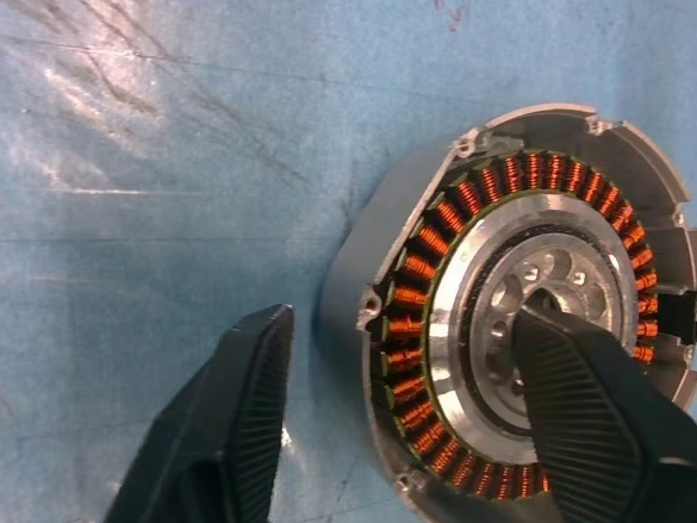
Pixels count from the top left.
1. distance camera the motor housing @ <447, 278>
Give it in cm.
~10.3cm
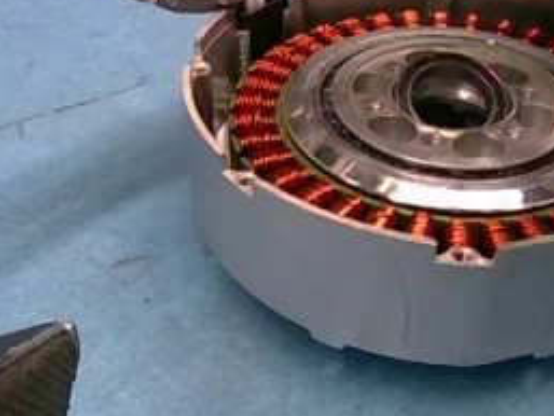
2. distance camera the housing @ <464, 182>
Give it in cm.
~13.3cm
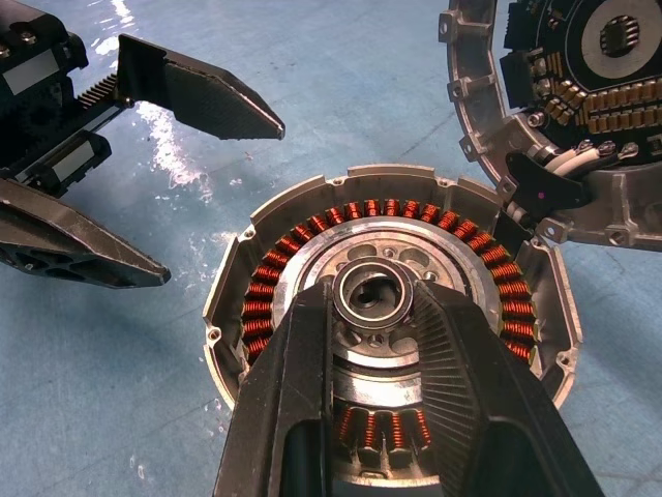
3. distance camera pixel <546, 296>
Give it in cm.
~10.1cm
